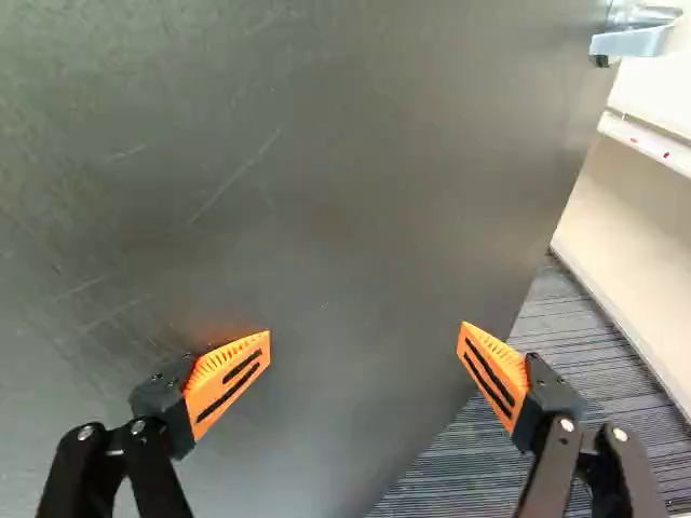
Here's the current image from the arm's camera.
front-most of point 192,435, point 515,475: point 192,435
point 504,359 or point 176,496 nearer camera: point 176,496
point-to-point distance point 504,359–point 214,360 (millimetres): 152
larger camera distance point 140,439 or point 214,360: point 214,360
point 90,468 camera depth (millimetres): 82
